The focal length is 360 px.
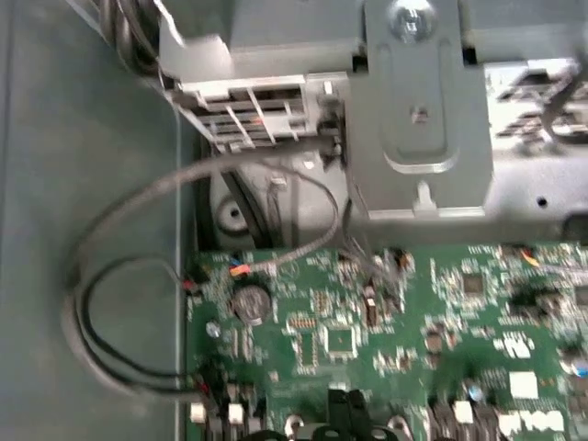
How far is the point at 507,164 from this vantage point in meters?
0.215

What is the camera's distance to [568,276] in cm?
19.3

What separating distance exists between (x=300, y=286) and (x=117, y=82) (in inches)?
5.29

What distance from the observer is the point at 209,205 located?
0.231 metres

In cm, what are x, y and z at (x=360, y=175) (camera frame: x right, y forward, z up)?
(2.3, 12.7, 1.7)

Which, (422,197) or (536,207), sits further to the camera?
(536,207)

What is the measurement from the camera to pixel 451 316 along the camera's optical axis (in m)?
0.197

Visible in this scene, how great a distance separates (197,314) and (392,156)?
144mm

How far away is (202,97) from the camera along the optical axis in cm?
14.7

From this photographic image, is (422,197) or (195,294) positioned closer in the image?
(422,197)

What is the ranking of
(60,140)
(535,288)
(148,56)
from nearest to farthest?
(60,140) → (148,56) → (535,288)

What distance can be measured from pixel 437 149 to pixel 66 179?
4.97 inches

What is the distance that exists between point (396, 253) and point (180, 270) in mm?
121

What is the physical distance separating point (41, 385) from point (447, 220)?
0.205m

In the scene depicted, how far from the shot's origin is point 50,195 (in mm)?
113

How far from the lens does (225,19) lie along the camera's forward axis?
0.428 feet

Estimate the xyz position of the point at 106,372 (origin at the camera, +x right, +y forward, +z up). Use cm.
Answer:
(-6.2, 11.8, -4.9)

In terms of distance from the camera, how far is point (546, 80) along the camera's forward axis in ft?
0.454

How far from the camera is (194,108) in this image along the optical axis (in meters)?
0.158

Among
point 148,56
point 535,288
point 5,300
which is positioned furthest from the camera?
point 535,288

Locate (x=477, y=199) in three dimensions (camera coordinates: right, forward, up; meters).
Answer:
(0.062, 0.123, 0.009)

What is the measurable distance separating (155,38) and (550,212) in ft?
0.741
